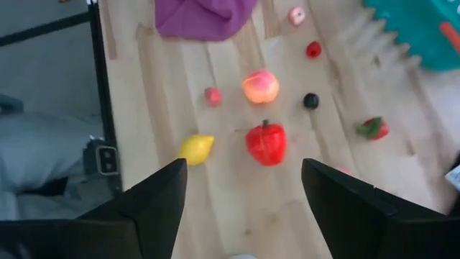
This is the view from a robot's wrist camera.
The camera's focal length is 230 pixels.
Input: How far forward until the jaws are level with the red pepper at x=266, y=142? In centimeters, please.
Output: About 19.8 centimeters.
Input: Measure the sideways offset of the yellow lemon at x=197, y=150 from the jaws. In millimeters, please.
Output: About 58 millimeters left.
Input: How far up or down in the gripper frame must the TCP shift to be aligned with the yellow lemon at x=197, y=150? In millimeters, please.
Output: Move the gripper 94 millimeters down.
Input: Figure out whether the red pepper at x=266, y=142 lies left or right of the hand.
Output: Right for the red pepper at x=266, y=142.
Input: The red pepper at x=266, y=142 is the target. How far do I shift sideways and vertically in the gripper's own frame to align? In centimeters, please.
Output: It's 4.0 centimeters right and 7.6 centimeters down in the gripper's frame.
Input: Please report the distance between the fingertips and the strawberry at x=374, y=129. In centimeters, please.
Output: Looks like 29.0 centimeters.
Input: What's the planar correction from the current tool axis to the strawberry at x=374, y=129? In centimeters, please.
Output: The alignment correction needed for the strawberry at x=374, y=129 in the tool frame is 19.3 centimeters right and 5.9 centimeters down.
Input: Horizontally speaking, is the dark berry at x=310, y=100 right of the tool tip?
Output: Yes.
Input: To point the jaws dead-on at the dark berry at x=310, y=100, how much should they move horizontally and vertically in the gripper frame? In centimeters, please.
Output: To center the dark berry at x=310, y=100 on the tool axis, the gripper moves 11.2 centimeters right and 2.9 centimeters down.
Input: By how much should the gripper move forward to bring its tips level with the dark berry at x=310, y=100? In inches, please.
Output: It's 9.8 inches.
